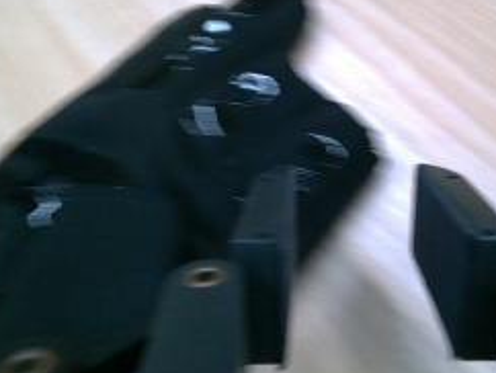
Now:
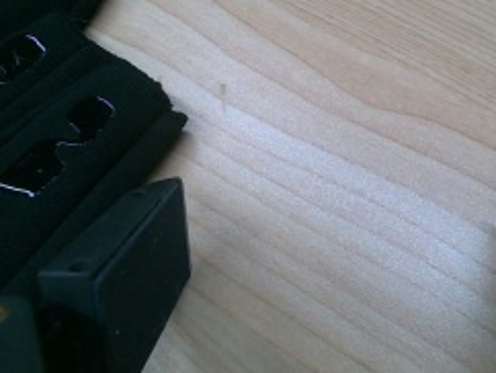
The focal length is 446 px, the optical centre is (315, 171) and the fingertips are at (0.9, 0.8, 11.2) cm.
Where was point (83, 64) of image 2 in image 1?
[307, 102]
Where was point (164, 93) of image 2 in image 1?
[370, 137]
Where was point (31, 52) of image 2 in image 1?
[268, 86]
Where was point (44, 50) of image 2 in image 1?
[277, 86]
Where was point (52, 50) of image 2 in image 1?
[284, 87]
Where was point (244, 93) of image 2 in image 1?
[430, 144]
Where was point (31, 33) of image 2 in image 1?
[267, 69]
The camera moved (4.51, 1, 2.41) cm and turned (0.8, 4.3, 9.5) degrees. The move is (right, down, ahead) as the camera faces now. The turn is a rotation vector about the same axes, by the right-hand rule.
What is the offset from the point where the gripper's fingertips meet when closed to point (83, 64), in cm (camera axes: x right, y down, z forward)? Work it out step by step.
Same point in image 1: (307, 102)
Lens distortion: small
Without the rotation = (307, 102) rotated by (-0.8, -4.3, -9.5) degrees = (263, 113)
Shift in x = 263 - 83 = 180 px
Pixels from centre = 263 - 315 = -52 px
Depth = (focal length · move right - pixels from centre · move ahead) / shift = (446 · 4.51 - (-52) · 2.41) / 180 = (2011.46 - (-125.32)) / 180 = 2136.78 / 180 = 11.9 cm
Right of the camera = (x - centre x) · depth / focal length = (83 - 315) · 11.9 / 446 = -6.2 cm
Down from the camera = (y - centre y) · depth / focal length = (64 - 171) · 11.9 / 446 = -2.9 cm
From the fingertips = (right, down, depth) - fingertips = (-6.2, -2.9, 11.9) - (0.9, 0.8, 11.2) = (-7.1, -3.7, 0.7) cm
Is that point where the fingertips would close? no
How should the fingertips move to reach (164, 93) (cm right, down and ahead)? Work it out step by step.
Same point in image 1: (370, 137)
Lens distortion: small
Without the rotation = (370, 137) rotated by (-0.8, -4.3, -9.5) degrees = (331, 138)
Shift in x = 331 - 164 = 167 px
Pixels from centre = 331 - 315 = 16 px
Depth = (focal length · move right - pixels from centre · move ahead) / shift = (446 · 4.51 - 16 · 2.41) / 167 = (2011.46 - 38.56) / 167 = 1972.9 / 167 = 11.8 cm
Right of the camera = (x - centre x) · depth / focal length = (164 - 315) · 11.8 / 446 = -4.0 cm
Down from the camera = (y - centre y) · depth / focal length = (93 - 171) · 11.8 / 446 = -2.1 cm
From the fingertips = (right, down, depth) - fingertips = (-4.0, -2.1, 11.8) - (0.9, 0.8, 11.2) = (-4.9, -2.9, 0.6) cm
Is that point where the fingertips would close? no
